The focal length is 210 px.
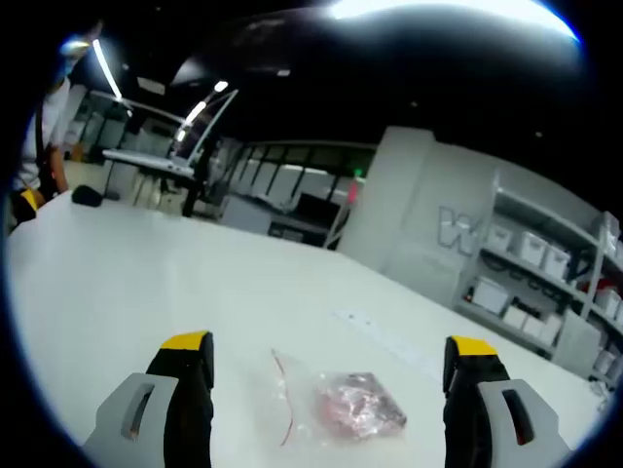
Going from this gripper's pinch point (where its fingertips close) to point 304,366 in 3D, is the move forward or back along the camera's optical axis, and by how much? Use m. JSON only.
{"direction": "forward", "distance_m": 0.061}

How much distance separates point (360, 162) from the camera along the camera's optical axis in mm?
3584

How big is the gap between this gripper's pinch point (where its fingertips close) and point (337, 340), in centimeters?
15.8

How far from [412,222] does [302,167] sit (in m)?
2.80

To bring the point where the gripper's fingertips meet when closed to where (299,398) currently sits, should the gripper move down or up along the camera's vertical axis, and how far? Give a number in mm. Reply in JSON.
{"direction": "down", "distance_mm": 79}

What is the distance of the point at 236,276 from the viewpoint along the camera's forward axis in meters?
0.33

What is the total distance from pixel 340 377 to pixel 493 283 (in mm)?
2207

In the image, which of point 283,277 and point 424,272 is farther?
point 424,272

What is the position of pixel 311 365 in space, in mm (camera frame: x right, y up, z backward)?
(-13, -131, -194)

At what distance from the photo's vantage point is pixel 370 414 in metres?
0.12

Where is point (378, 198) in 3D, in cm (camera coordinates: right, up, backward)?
(73.4, 60.6, -271.5)

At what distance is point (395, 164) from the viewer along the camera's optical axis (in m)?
2.64

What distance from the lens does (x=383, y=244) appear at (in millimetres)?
2605

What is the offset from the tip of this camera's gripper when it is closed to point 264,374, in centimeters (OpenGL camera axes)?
(-6.6, -6.4, -2.6)

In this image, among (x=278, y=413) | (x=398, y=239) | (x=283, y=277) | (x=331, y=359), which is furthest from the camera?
(x=398, y=239)

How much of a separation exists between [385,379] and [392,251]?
2.52 meters

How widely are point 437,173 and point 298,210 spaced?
2.07 metres

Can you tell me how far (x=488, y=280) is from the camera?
1.60m

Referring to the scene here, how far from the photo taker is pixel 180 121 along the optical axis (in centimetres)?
385.4

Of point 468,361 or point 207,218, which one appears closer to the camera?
point 468,361

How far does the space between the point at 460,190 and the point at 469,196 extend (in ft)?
0.47

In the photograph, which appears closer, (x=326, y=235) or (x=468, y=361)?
(x=468, y=361)

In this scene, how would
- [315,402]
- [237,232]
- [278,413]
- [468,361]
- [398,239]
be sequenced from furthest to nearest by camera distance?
[398,239], [237,232], [315,402], [278,413], [468,361]

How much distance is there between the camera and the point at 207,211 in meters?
3.51

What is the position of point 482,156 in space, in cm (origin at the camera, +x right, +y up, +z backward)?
(216.4, 118.3, -203.3)

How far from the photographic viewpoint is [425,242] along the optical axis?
2.40 m

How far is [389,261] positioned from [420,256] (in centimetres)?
40.7
